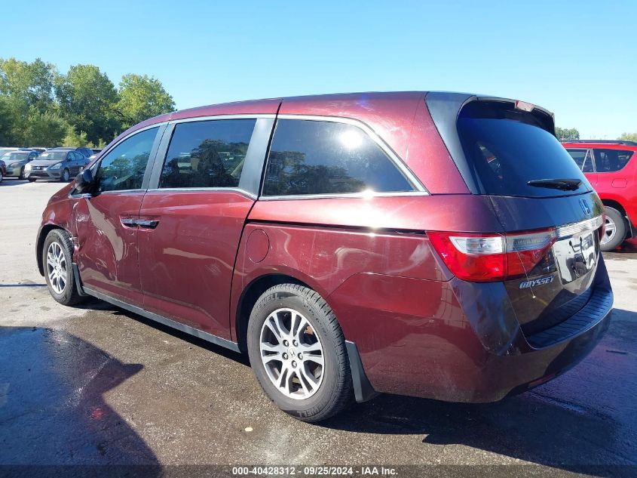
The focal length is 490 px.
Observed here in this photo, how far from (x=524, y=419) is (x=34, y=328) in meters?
4.03

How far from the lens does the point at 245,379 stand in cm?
342

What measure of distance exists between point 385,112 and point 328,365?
1381 millimetres

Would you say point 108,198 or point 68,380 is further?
point 108,198

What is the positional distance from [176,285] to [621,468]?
2.85 m

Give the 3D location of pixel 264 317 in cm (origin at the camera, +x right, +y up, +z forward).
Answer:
(-32, -47, 296)

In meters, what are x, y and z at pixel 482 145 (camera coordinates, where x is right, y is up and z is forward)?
(0.83, 0.47, 2.51)

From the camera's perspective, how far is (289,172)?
2.95 meters

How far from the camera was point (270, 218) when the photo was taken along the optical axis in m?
2.90

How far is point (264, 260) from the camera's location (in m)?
2.88

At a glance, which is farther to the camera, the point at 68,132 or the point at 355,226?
the point at 68,132

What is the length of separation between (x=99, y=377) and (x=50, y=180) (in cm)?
2558

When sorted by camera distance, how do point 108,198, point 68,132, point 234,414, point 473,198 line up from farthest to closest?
point 68,132, point 108,198, point 234,414, point 473,198

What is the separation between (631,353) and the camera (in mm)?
3891

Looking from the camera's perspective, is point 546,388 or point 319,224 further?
point 546,388

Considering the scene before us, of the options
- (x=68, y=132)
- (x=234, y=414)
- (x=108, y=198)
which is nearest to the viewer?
(x=234, y=414)

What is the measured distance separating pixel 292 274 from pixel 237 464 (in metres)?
1.00

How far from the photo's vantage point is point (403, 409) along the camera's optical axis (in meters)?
3.03

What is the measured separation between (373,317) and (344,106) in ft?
3.94

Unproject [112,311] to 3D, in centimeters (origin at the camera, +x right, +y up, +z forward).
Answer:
(-204, -72, 489)

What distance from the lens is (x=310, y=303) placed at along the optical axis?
8.80ft

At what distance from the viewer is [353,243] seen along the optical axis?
249 cm

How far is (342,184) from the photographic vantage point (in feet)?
8.77
